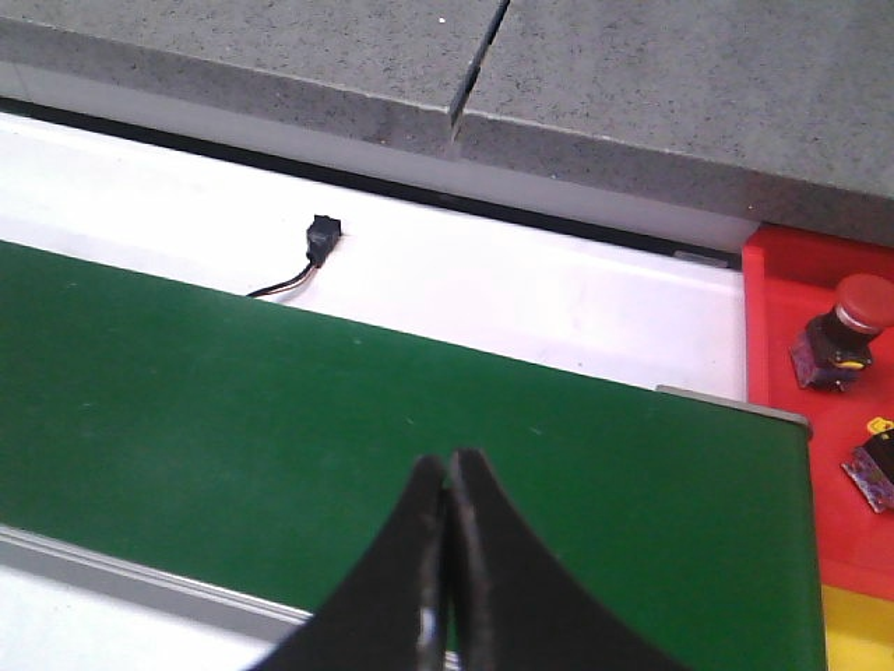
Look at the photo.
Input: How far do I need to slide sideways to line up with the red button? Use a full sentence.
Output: The TCP must translate sideways to align with the red button, by 23.3 cm right.
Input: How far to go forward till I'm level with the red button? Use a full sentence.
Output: The fingertips would draw even with the red button after a forward move of 27.6 cm.
